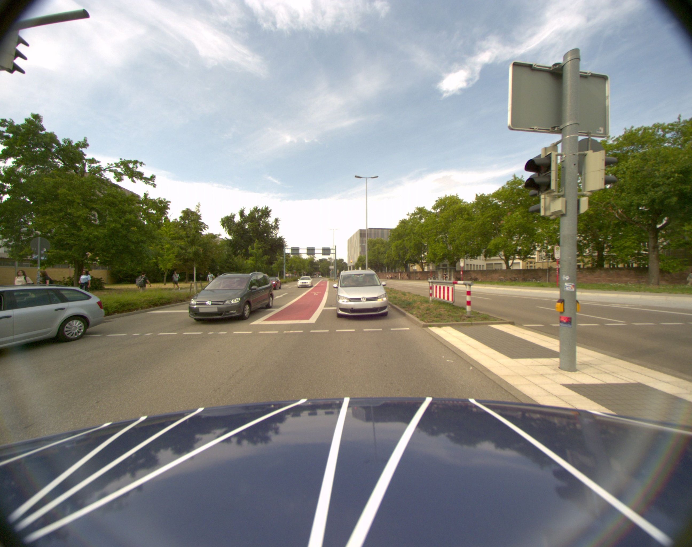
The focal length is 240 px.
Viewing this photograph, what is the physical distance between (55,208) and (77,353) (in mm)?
17358

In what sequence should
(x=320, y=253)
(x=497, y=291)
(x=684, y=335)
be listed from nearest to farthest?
1. (x=684, y=335)
2. (x=497, y=291)
3. (x=320, y=253)

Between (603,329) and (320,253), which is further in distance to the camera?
(320,253)

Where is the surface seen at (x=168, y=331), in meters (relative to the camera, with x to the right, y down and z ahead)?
(-5.63, 1.73, 7.64)

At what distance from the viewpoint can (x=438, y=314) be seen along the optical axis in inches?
343

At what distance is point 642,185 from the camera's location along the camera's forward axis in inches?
665

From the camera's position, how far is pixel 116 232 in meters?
16.8

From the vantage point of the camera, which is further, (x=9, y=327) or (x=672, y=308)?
(x=672, y=308)

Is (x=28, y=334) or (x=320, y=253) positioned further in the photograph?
(x=320, y=253)

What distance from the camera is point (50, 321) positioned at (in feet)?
18.6

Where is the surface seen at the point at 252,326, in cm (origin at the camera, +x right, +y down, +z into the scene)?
(-315, 167, 807)

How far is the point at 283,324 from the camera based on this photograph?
836 cm

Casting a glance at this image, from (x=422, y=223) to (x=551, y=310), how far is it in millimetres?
45065

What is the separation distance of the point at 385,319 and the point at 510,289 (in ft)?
62.1

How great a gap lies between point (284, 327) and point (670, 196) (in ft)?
82.5

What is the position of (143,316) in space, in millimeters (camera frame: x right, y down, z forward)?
(-8917, 1763, 10629)

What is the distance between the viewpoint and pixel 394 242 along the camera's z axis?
2353 inches

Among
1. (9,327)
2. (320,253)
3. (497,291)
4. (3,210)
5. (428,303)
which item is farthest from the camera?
(320,253)

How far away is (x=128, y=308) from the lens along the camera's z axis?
1066 cm

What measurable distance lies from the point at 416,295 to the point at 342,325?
9.66 m

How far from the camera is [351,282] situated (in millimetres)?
9940

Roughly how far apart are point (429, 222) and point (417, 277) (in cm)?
1577

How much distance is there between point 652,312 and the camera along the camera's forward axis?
892 cm
